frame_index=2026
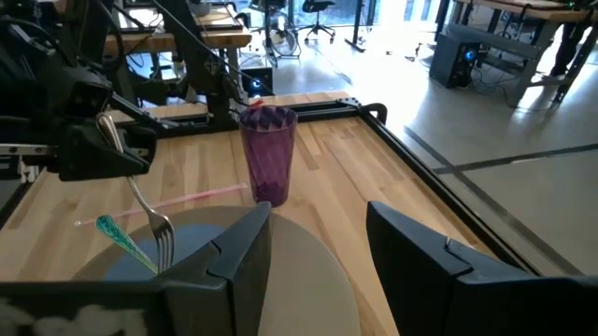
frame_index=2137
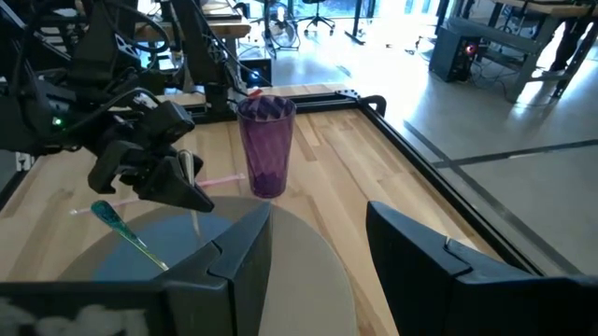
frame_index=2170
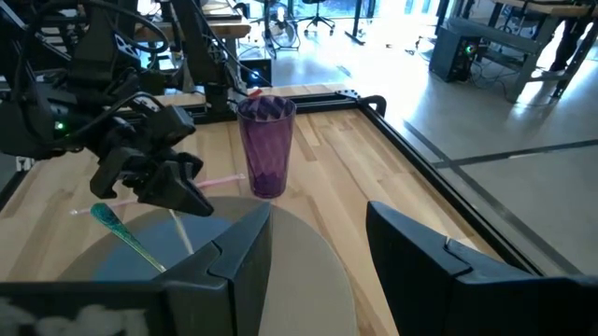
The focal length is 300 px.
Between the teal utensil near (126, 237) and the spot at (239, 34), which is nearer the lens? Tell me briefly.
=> The nearer one is the teal utensil near (126, 237).
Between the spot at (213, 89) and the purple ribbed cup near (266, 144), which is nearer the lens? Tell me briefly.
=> The purple ribbed cup near (266, 144) is the nearer one.
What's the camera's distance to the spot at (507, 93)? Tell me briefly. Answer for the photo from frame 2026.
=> The depth is 3.12 m.
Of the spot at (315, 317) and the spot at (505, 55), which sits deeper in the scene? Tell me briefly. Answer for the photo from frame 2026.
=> The spot at (505, 55) is further away.
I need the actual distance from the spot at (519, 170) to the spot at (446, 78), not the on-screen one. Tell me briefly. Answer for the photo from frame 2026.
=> About 1.56 m.
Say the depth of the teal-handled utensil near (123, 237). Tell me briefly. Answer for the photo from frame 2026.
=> Estimated at 0.36 m.
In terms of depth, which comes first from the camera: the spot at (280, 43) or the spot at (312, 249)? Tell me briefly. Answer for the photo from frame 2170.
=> Looks like the spot at (312, 249).
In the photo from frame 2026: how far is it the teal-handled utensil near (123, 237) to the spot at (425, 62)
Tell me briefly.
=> Straight line: 4.26 m.
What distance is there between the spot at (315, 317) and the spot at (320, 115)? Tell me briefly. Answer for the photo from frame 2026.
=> Estimated: 0.53 m.
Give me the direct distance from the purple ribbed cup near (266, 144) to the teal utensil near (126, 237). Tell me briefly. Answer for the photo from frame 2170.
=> Estimated: 0.22 m.
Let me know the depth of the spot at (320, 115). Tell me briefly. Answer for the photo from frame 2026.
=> I'd estimate 0.79 m.
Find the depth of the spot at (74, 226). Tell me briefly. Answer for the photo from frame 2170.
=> Estimated at 0.46 m.
